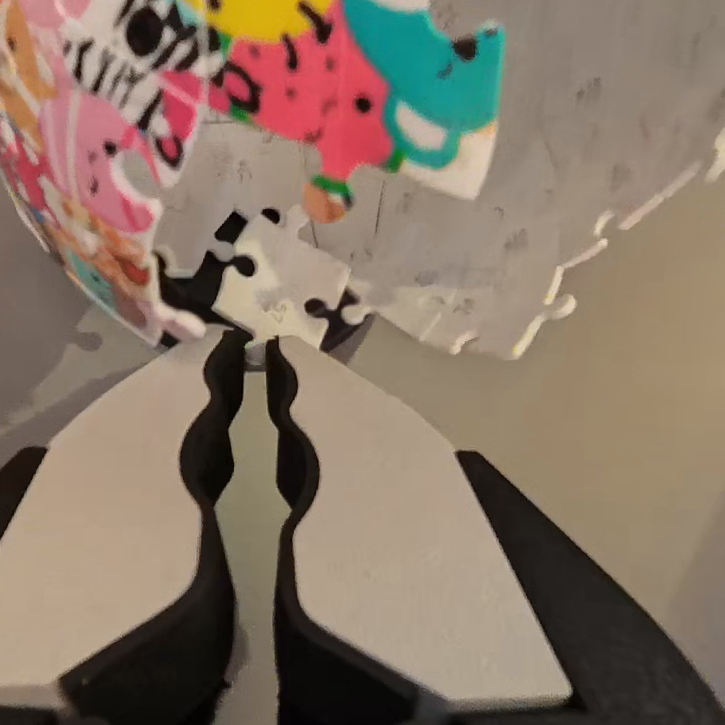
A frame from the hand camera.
So how far away from us is the pale inner wall at (653, 91) in this picture?
A) 0.048 meters
B) 0.122 meters
C) 0.030 meters
D) 0.076 meters
Answer: D)
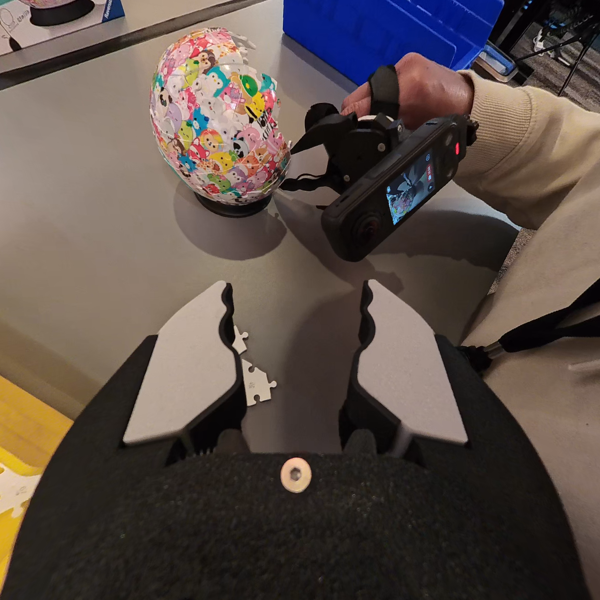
So how far away from us is the puzzle box at (61, 19) in this picture?
A) 0.315 meters
B) 0.209 meters
Answer: A)
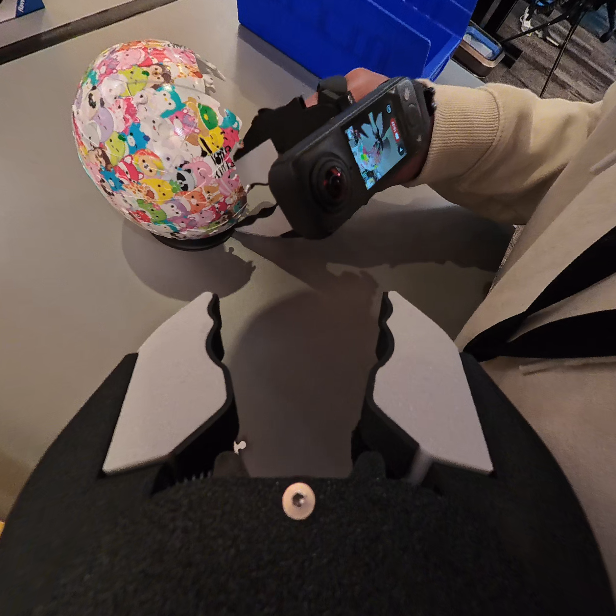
So how far away from us is the puzzle ball at (154, 138) in this picture?
A) 0.093 meters
B) 0.276 meters
C) 0.054 meters
D) 0.160 meters
Answer: D)
